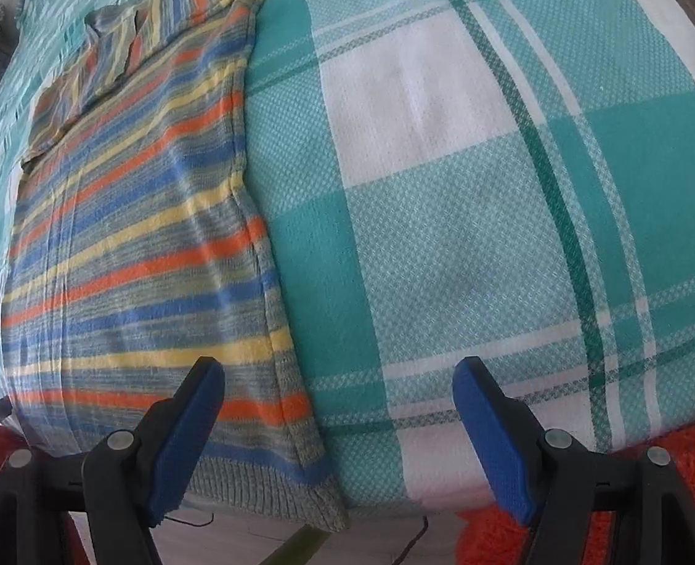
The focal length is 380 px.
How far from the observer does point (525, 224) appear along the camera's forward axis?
123 mm

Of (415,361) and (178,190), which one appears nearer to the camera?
(415,361)

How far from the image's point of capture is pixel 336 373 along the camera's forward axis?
0.146 m

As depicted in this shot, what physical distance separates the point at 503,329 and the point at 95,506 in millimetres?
128

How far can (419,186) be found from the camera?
14.1 cm

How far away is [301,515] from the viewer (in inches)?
5.79

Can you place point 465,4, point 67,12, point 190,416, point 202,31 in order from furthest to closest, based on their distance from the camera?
point 67,12 > point 202,31 > point 465,4 > point 190,416

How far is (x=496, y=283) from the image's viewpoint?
12.8 centimetres

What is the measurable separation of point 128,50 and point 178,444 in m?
0.373

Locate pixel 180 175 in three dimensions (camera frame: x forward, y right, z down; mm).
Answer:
(190, -93, -58)

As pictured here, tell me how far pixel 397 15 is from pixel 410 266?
128 millimetres

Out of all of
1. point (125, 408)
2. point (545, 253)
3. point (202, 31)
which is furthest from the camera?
point (202, 31)

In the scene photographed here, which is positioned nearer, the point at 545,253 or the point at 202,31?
the point at 545,253

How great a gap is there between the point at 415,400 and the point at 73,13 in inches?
39.85

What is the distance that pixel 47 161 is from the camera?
309 mm

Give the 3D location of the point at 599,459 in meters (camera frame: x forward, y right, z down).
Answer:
(0.067, 0.058, 0.042)

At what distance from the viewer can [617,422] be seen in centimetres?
10.4

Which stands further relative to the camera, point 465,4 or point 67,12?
point 67,12

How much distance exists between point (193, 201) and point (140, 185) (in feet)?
0.193

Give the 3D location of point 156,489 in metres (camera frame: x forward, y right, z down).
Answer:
(0.062, -0.038, 0.043)

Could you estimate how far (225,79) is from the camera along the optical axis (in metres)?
0.185

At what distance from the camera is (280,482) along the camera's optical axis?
0.496 ft

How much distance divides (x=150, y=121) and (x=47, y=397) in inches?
9.52
